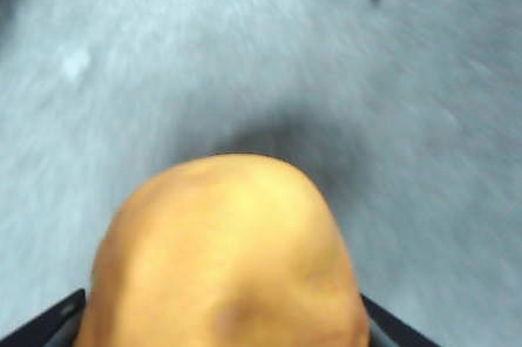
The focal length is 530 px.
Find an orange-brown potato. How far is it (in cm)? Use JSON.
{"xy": [225, 320], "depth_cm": 8.2}
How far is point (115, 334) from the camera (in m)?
0.086
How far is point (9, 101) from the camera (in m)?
0.164
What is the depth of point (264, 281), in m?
0.086
